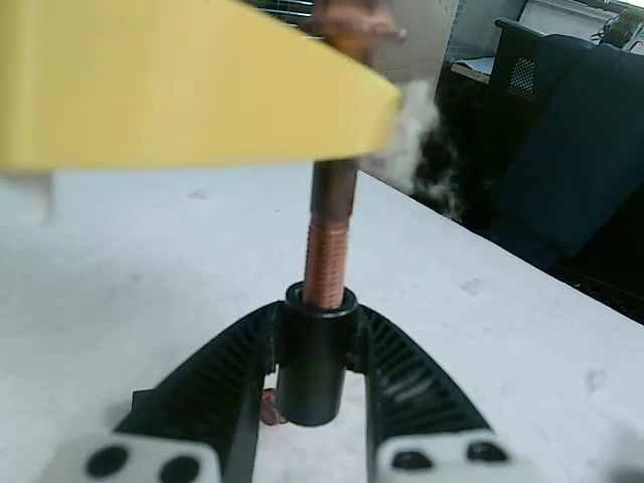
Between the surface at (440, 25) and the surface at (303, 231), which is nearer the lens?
The surface at (303, 231) is closer to the camera.
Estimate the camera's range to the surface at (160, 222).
Somewhere near 34.9 cm.
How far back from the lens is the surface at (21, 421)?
Around 20.7 cm.
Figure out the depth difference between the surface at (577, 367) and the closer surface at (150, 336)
Around 6.2 cm deeper.
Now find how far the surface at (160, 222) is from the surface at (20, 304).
Close to 11.3 cm.
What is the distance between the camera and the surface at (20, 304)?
Estimated at 25.9 cm.
